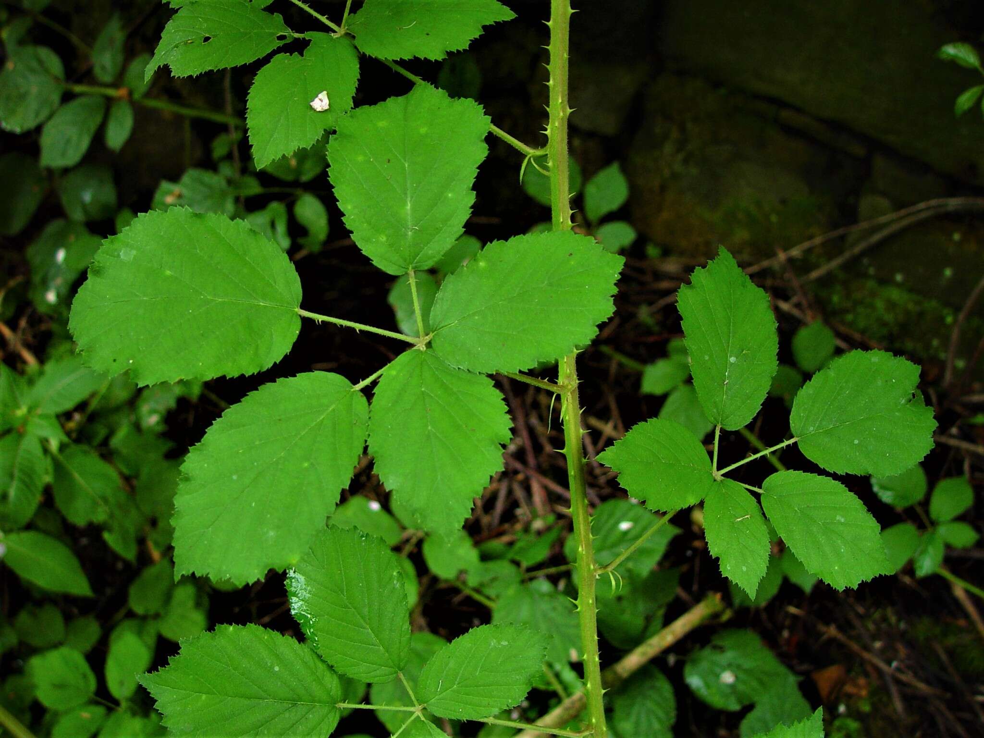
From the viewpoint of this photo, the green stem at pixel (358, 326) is 31.4cm away.
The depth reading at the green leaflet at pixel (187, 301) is 31.2cm.
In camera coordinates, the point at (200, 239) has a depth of 31.8cm.
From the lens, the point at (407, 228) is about 32.1cm away.
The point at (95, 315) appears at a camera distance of 30.6cm.
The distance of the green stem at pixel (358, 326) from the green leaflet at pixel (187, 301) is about 6.2cm.
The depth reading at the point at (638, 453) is 32.8cm.
